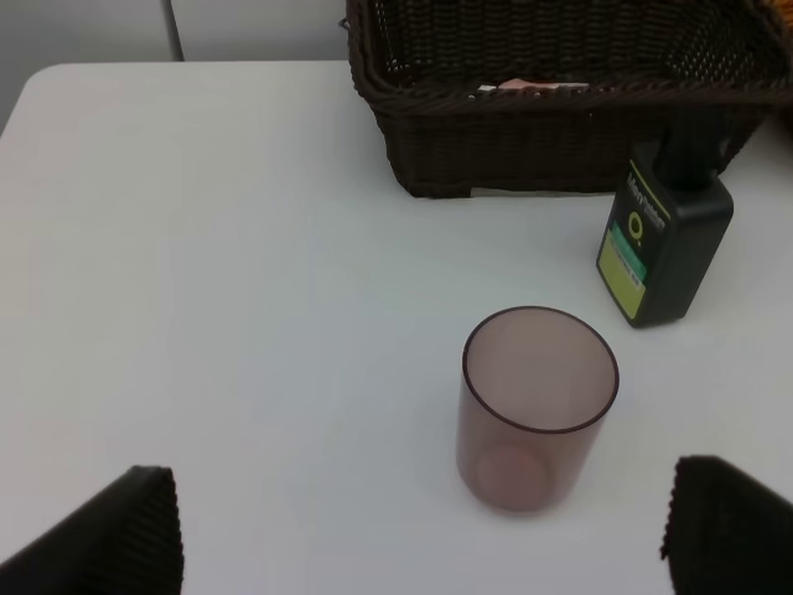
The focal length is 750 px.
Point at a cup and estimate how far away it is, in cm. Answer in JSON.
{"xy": [540, 374], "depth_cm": 38.0}
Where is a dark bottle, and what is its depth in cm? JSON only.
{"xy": [670, 216], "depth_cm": 39.4}
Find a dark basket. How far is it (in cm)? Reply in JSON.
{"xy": [651, 56], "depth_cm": 62.1}
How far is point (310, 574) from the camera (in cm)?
35.8
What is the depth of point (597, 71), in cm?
62.6
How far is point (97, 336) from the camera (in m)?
0.447
